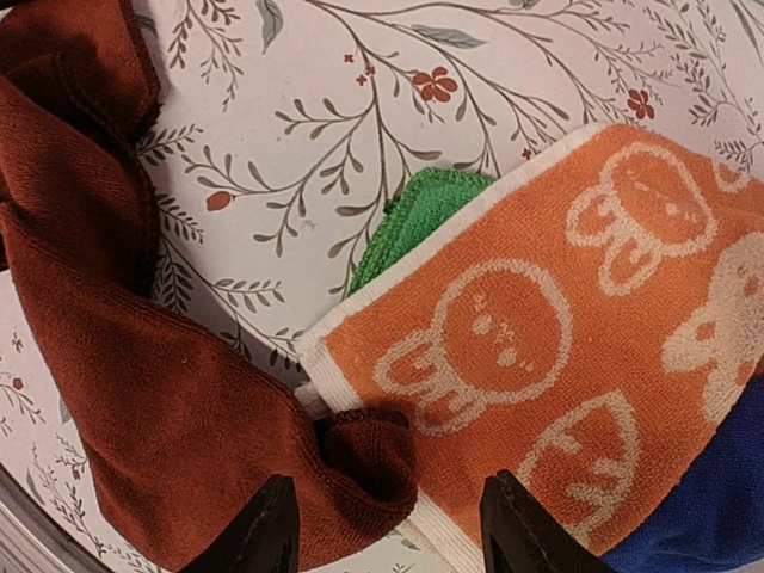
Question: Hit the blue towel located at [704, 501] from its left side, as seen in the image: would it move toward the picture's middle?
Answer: no

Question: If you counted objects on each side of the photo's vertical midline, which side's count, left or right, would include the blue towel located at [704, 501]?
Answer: right

